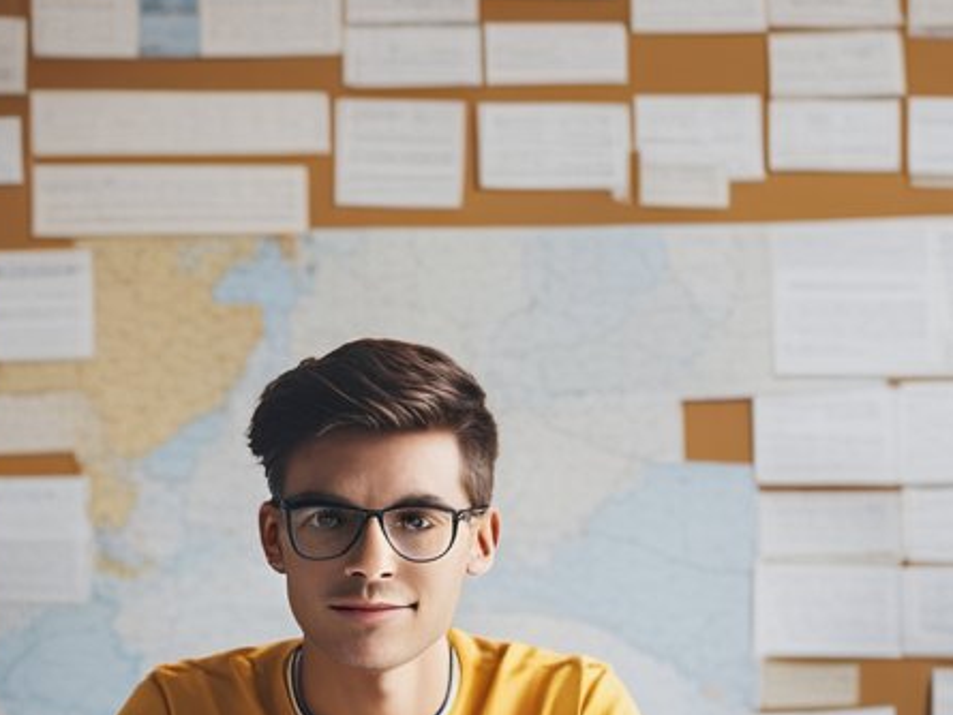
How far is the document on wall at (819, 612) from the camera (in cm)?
298.6
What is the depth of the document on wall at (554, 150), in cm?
299.4
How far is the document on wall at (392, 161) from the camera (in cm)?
298.8
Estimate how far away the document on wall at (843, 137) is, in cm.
299.6
